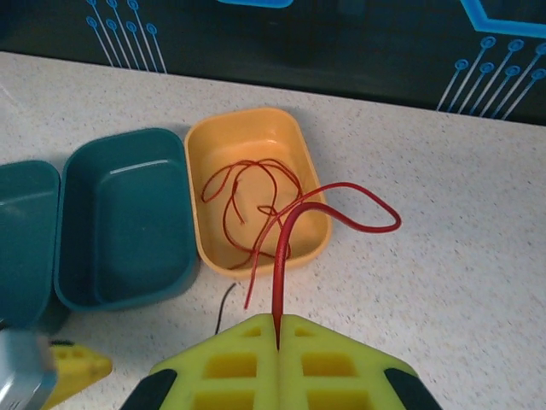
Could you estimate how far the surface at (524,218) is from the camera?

~47.2 centimetres.

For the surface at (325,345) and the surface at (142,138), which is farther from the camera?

The surface at (142,138).

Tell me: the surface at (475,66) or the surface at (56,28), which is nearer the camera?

The surface at (475,66).

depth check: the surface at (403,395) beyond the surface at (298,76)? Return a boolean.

False

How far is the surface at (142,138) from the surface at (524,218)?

~56.0 centimetres.

